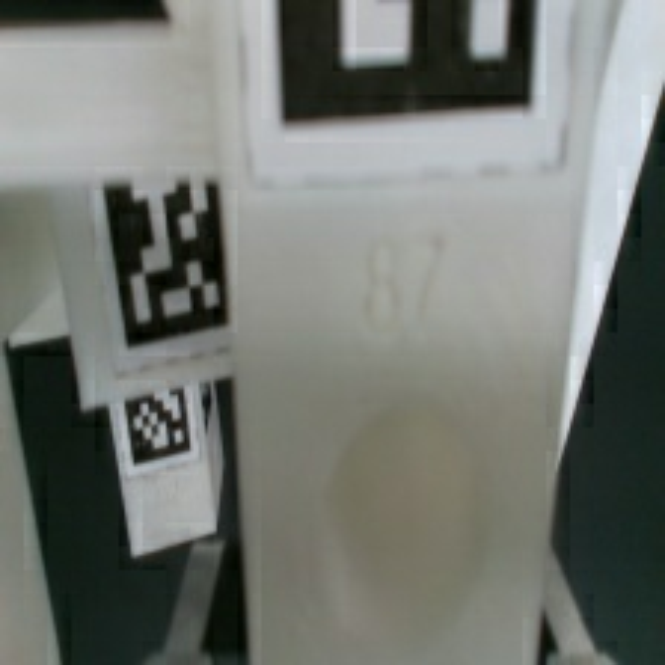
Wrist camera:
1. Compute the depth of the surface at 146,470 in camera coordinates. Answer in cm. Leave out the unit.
18.1
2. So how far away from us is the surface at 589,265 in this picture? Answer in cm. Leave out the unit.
16.9
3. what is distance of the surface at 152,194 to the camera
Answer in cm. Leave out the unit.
8.6
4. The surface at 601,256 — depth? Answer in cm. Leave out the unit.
16.9
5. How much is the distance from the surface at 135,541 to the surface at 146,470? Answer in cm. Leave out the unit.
1.9
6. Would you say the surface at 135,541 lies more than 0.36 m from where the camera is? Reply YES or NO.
NO
